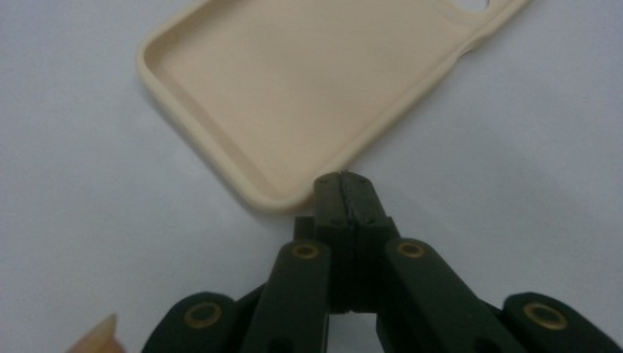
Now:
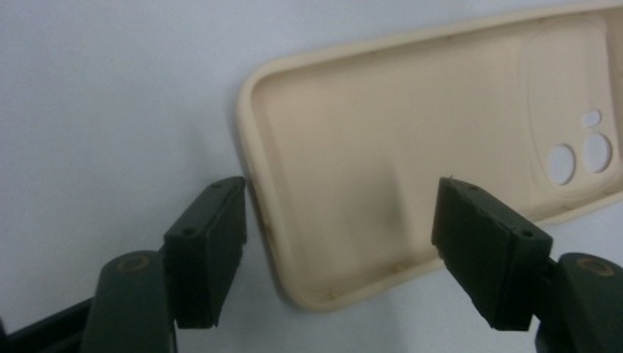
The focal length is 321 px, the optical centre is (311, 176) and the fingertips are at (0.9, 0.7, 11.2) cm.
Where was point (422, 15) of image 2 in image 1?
out of view
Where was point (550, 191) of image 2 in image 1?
[473, 20]
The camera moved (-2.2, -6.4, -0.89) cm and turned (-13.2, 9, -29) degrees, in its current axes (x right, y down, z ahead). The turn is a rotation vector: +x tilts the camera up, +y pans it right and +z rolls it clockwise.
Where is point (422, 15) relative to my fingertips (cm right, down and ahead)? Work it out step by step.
Same point in image 1: out of view, so can't triangulate
Depth by eye ≈ 11.8 cm
Right of the camera = (x - centre x) · depth / focal length = (422 - 311) · 11.8 / 321 = 4.1 cm
Down from the camera = (y - centre y) · depth / focal length = (15 - 176) · 11.8 / 321 = -5.9 cm
Offset = (right, down, depth) - fingertips = (4.1, -5.9, 11.8) - (0.9, 0.7, 11.2) = (3.2, -6.6, 0.6) cm
Between the fingers? no
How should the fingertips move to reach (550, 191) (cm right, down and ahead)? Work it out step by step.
Same point in image 1: (473, 20)
Lens distortion: small
Without the rotation = (473, 20) rotated by (13.2, -9, 29) degrees = (503, 33)
Disparity in y = 33 - 191 = -158 px
Pixels from centre = 33 - 176 = -143 px
Depth = (focal length · move down - pixels from centre · move ahead) / disparity = (321 · (-6.4) - (-143) · (-0.89)) / (-158) = (-2054.4 - 127.27) / (-158) = -2181.67 / (-158) = 13.8 cm
Right of the camera = (x - centre x) · depth / focal length = (550 - 311) · 13.8 / 321 = 10.3 cm
Down from the camera = (y - centre y) · depth / focal length = (191 - 176) · 13.8 / 321 = 0.6 cm
Offset = (right, down, depth) - fingertips = (10.3, 0.6, 13.8) - (0.9, 0.7, 11.2) = (9.4, -0.1, 2.6) cm
Between the fingers? no
